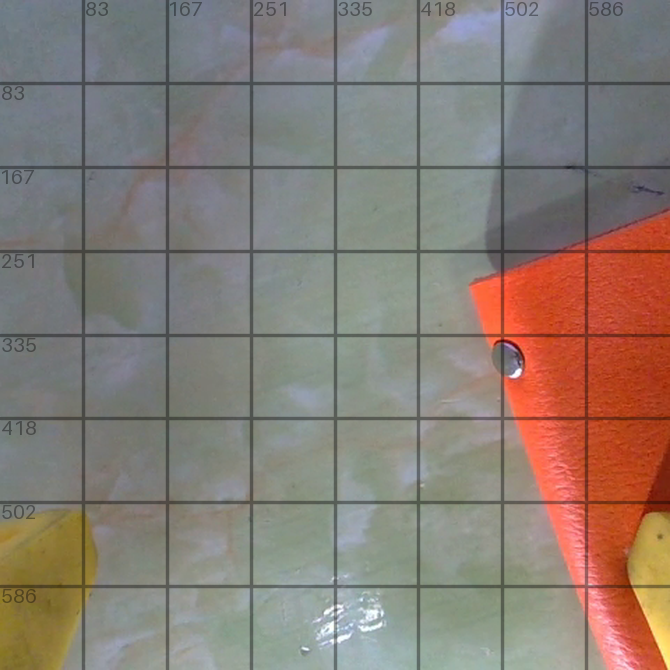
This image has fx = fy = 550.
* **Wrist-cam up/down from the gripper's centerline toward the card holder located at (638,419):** up
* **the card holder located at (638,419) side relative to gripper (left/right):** right
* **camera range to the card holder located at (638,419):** 87 millimetres
